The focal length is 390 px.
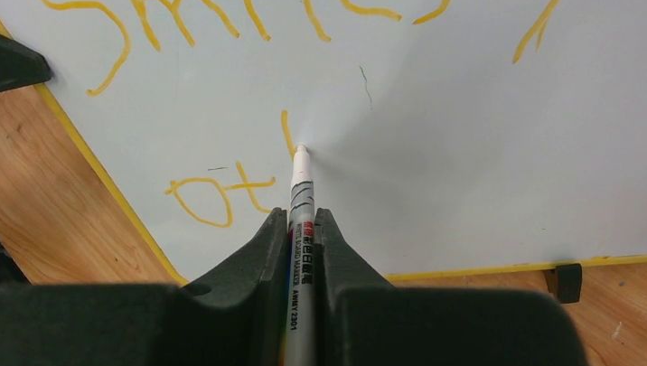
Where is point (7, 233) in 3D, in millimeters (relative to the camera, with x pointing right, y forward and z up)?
(-307, 373, -49)

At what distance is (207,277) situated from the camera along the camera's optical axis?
0.279 ft

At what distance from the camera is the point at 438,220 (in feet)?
0.73

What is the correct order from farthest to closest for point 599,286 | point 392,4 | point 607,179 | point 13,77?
point 599,286 → point 607,179 → point 13,77 → point 392,4

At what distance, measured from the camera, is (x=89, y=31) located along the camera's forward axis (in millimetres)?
163

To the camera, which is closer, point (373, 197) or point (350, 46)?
point (350, 46)

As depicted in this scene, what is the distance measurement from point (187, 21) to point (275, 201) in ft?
0.34

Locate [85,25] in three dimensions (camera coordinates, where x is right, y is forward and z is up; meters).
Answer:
(-0.102, 0.161, 0.067)

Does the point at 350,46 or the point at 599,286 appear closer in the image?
the point at 350,46

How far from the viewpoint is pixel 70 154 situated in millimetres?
380

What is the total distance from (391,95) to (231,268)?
117 mm

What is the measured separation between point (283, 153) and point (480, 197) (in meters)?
0.11

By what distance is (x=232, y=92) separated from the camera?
178mm

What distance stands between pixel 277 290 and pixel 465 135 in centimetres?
12.9

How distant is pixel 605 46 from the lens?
15.3cm

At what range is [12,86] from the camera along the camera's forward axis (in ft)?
0.57

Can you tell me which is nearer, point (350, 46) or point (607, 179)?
point (350, 46)

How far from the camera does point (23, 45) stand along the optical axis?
169 millimetres

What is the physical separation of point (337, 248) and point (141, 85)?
5.15 inches

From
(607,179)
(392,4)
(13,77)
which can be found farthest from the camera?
(607,179)

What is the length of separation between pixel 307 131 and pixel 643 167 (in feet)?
0.54

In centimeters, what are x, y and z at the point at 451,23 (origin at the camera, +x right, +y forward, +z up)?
(5.1, 15.2, 6.3)

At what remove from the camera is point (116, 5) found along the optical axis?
0.508 ft
